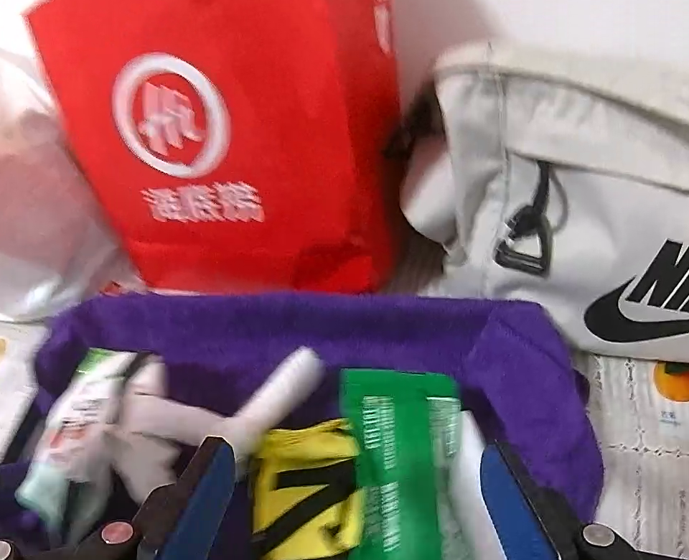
range to pixel [398, 141]: 11.7 inches
range to pixel [233, 383]: 10.9 inches
range to pixel [490, 243]: 9.8 inches
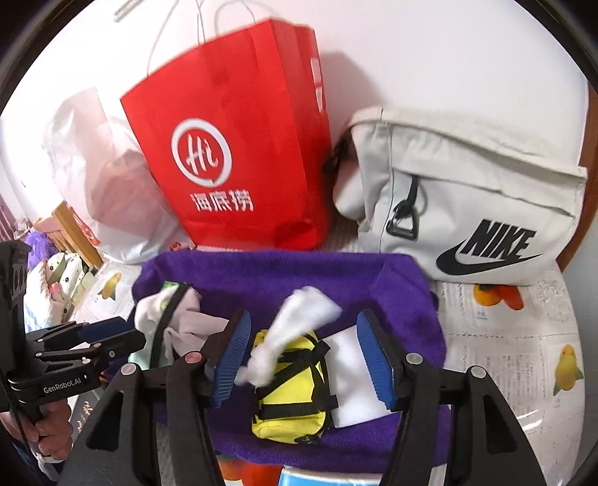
range to pixel [125, 192]: 10.4 inches
range to pixel [414, 99]: 8.8 inches
range to pixel [236, 84]: 6.1 inches
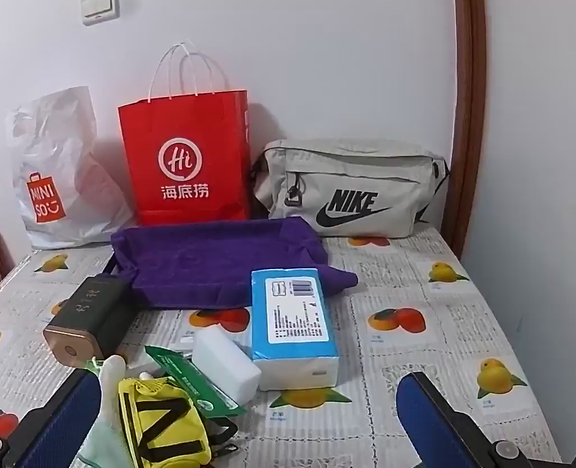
range to pixel [91, 78]: 25.3 inches
range to pixel [445, 447]: 2.9 inches
range to pixel [30, 112]: 18.9 inches
